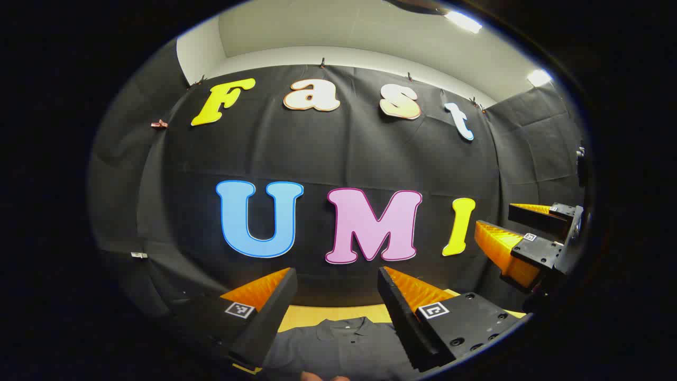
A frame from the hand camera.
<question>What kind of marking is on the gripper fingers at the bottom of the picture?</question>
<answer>They have square black-and-white markers on them.</answer>
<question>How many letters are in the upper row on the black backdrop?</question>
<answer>Four letters</answer>
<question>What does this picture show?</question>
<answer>A fisheye view shows colourful letters on a black cloth backdrop, with black and orange gripper fingers and a dark collared shirt on a table in front.</answer>
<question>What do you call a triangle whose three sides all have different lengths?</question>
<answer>It is called a scalene triangle.</answer>
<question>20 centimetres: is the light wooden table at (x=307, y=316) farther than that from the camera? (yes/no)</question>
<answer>Yes</answer>
